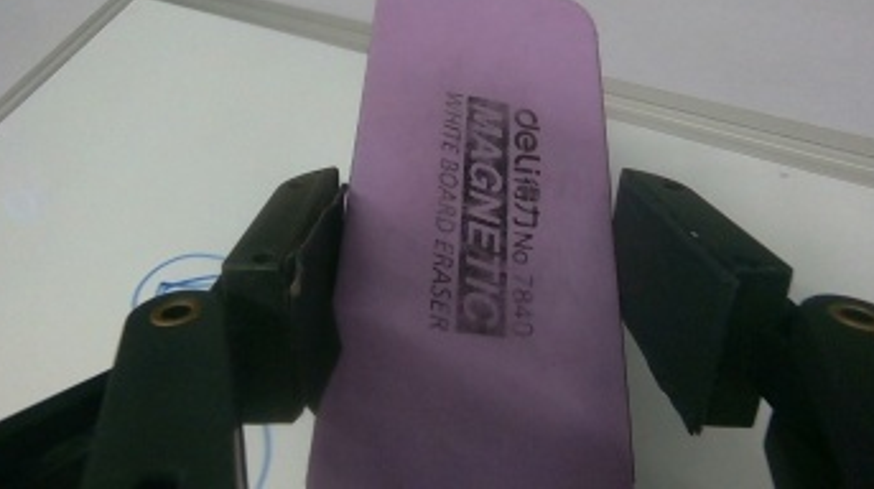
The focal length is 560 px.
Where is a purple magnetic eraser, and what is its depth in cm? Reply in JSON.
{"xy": [472, 401], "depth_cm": 7.5}
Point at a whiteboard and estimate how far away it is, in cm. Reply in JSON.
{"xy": [187, 105], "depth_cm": 26.9}
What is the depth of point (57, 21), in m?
0.370
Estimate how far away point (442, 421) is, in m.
0.075
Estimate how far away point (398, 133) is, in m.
0.090
